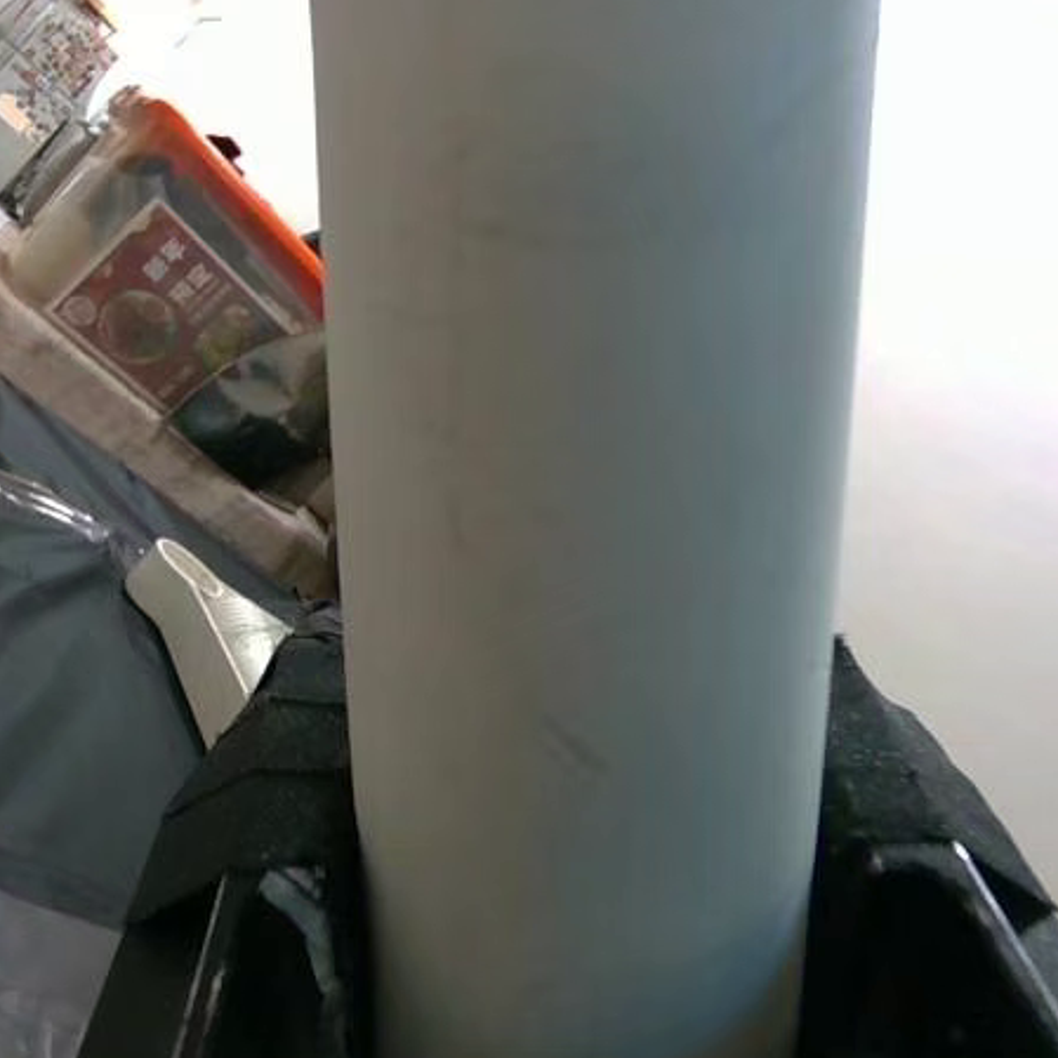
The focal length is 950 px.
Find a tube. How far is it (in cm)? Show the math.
Position in the image: (594, 159)
Endpoints: (340, 519), (837, 519)
Size in pixels = 837 − 340 = 497 px
Actual size ≈ 3.1 cm
Distance = focal length × actual size ÷ size in pixels = 950 × 3.1 ÷ 497 = 5.9 cm
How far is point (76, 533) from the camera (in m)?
0.602
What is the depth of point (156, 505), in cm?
80.6
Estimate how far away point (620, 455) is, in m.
0.056
